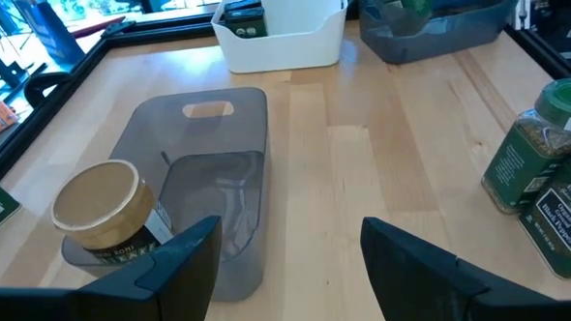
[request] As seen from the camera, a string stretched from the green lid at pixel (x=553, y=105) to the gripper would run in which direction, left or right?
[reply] left
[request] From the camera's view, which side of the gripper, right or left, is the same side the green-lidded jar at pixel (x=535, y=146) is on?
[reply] right
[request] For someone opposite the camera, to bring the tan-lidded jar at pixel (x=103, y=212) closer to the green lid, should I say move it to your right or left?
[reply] left
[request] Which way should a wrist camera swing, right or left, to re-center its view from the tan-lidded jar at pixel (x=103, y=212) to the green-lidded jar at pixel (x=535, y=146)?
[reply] right
